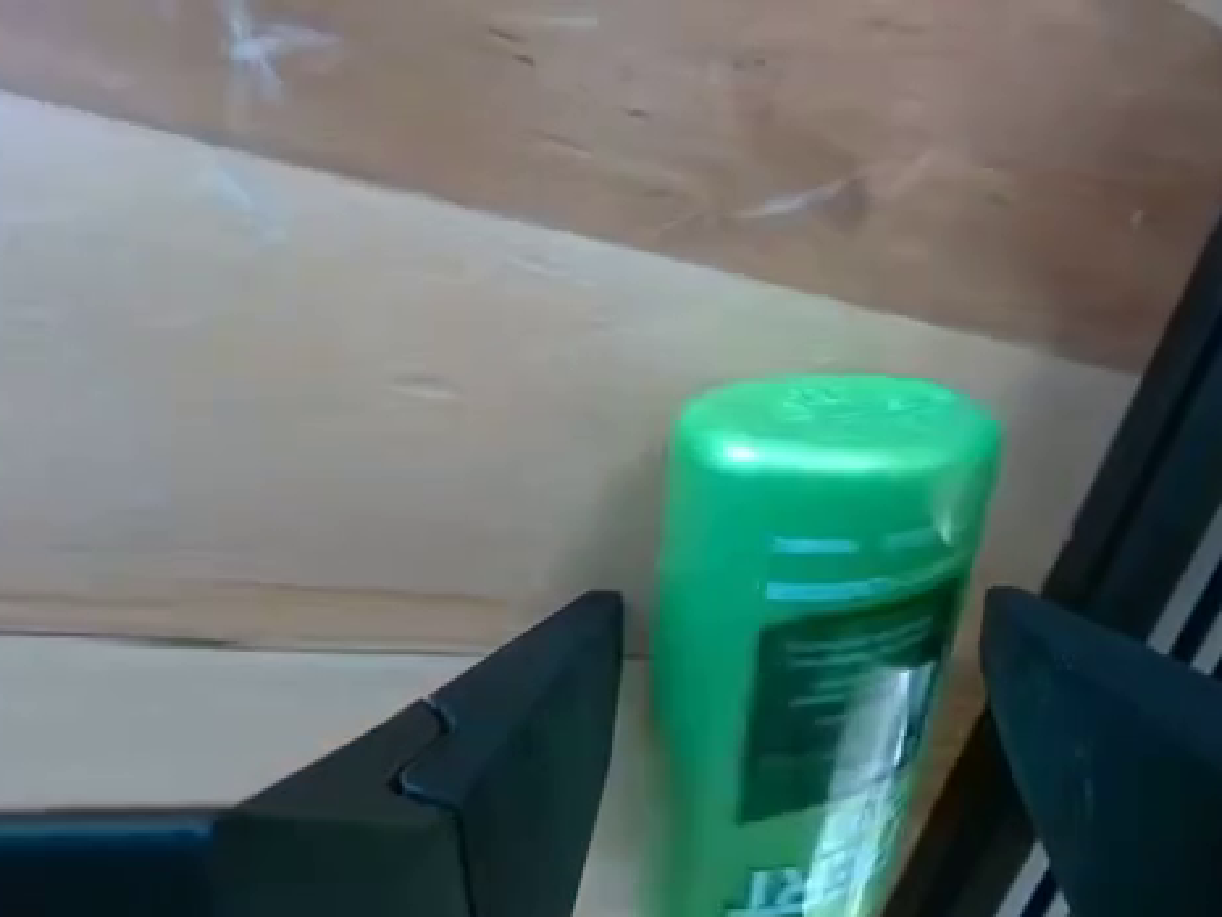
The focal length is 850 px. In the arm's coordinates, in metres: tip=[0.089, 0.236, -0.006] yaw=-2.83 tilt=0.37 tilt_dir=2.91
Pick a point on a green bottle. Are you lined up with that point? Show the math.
Green bottle: at (831, 474)
Where the gripper would land: (815, 617)
Error right in the image ≈ -0.003 m
Error up in the image ≈ 0.027 m
Image right, in the arm's axes = (cos(yaw), sin(yaw)) = (cos(-2.83), sin(-2.83)) = (-0.952, -0.307)
Image up, in the arm's axes = (-sin(yaw), cos(yaw)) = (0.307, -0.952)
Move = error right · image right + error up · image up = -0.003 · (-0.952, -0.307) + 0.027 · (0.307, -0.952) = (0.011, -0.025) m
New position = tip + move = (0.089, 0.236) + (0.011, -0.025) = (0.100, 0.211) m
Distance to move = √(0.011² + (-0.025)²) = 0.027 m
Lined up (within 0.02 m)? 0.027 ≥ 0.02, so no
